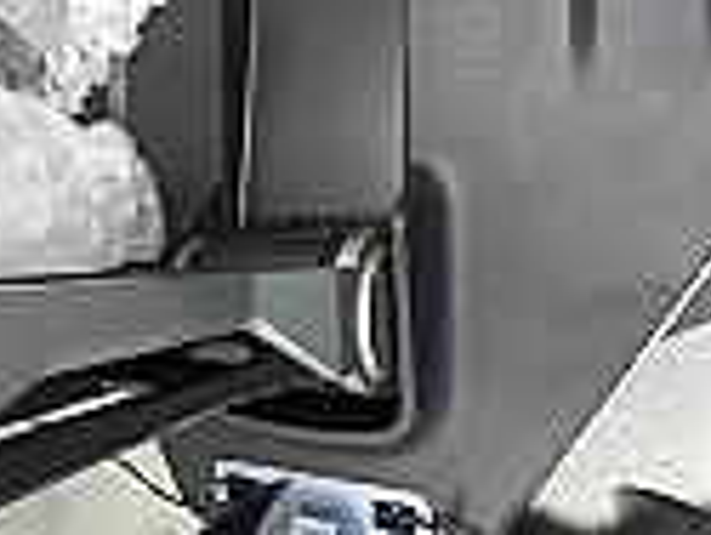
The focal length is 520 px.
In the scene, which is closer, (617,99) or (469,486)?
(617,99)

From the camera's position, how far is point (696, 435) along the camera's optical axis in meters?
0.58

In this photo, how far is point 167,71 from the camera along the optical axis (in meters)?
0.51

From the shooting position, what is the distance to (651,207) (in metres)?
0.34

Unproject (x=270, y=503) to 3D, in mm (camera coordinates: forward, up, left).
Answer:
(101, -46, 16)

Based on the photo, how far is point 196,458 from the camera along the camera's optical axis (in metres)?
0.51

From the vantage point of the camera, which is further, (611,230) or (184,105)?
(184,105)

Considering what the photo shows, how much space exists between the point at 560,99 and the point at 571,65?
0.03 metres

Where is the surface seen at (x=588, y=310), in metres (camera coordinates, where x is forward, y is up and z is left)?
(0.351, -0.030, -0.163)

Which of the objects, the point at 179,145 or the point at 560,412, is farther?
the point at 179,145

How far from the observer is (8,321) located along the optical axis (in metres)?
0.17

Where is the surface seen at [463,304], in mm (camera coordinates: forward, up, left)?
(380, -28, -81)

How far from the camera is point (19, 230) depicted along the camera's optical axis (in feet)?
0.97

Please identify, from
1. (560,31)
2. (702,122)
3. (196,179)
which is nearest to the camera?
(702,122)

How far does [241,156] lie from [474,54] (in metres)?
0.24

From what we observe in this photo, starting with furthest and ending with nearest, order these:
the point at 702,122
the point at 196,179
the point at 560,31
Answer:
1. the point at 196,179
2. the point at 560,31
3. the point at 702,122

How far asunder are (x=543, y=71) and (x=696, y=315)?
21.3cm

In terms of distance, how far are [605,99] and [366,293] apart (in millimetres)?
215

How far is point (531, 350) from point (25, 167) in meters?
0.34

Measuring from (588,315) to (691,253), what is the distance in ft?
0.25

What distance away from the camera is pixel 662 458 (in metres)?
0.59

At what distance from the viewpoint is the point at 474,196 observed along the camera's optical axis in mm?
380

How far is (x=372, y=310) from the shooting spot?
363mm
